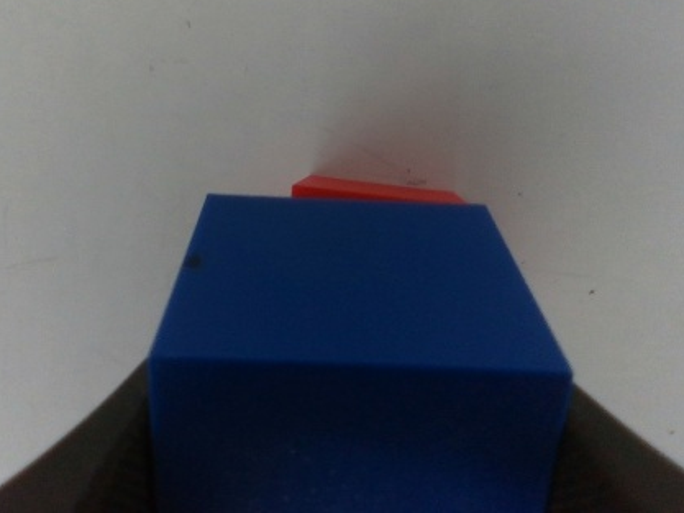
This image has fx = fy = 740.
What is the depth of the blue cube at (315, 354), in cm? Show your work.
Actual size: about 5.6 cm
Edges: (151, 354), (561, 354)
Apparent size = 561 - 151 = 410 px
Depth = focal length * actual size / apparent size = 740 * 5.6 / 410 = 10.1 cm
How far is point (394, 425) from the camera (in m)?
0.103
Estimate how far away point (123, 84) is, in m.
0.250
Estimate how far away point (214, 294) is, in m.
0.115
